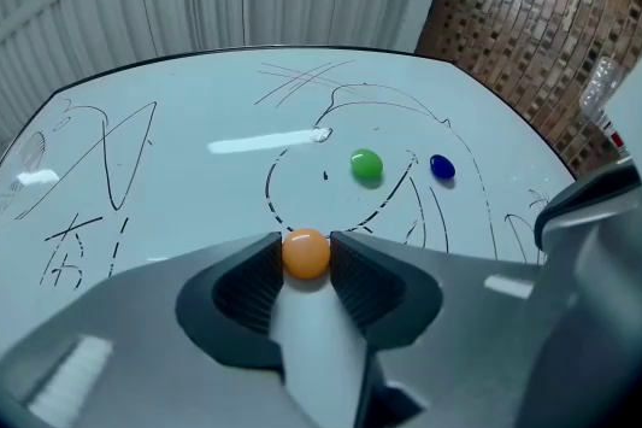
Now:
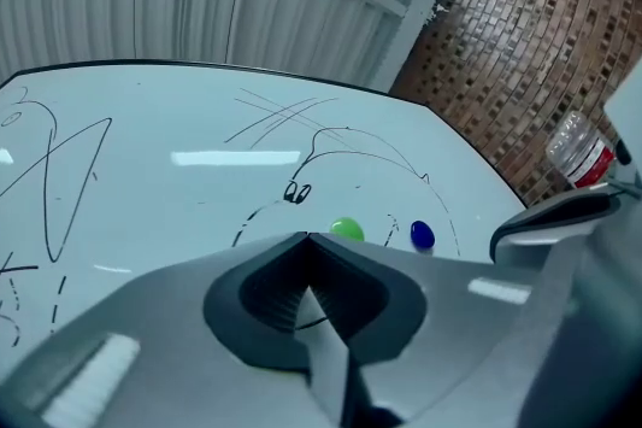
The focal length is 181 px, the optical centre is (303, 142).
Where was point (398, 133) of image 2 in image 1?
[417, 85]
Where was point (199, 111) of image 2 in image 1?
[228, 85]
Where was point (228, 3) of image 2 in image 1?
out of view
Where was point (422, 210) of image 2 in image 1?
[442, 147]
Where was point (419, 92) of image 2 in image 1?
[445, 51]
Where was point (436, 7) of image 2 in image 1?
out of view
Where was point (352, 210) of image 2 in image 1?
[371, 145]
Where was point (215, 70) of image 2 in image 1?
[235, 53]
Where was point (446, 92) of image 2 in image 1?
[471, 48]
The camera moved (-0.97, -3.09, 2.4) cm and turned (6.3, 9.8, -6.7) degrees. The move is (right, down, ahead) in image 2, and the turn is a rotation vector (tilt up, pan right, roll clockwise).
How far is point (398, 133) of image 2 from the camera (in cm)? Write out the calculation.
Same point in image 1: (417, 85)
Lens distortion: too large to triangulate
Depth: about 31.6 cm
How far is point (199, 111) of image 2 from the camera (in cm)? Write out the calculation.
Same point in image 1: (228, 85)
Lens distortion: too large to triangulate
Depth: about 19.9 cm
